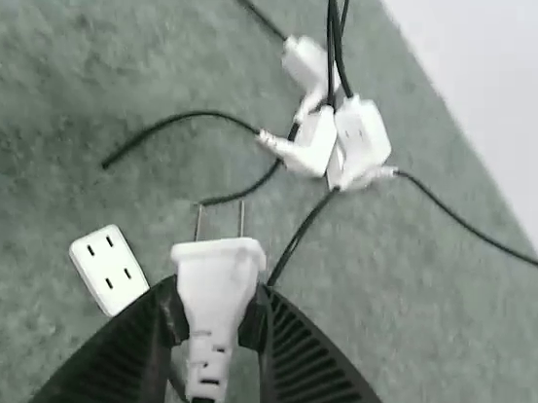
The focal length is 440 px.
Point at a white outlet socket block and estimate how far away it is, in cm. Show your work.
Pixel: (109, 269)
Edge pixels: (85, 283), (134, 256)
Apparent size = sqrt((134 - 85)**2 + (283 - 256)**2) = 56 px
True size ~ 3.2 cm
Distance from the camera = focal length * true size / apparent size = 440 * 3.2 / 56 = 25.1 cm
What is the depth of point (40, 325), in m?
0.257
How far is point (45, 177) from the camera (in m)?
0.276
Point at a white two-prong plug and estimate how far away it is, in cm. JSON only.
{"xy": [217, 269], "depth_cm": 12.6}
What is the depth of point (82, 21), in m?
0.308
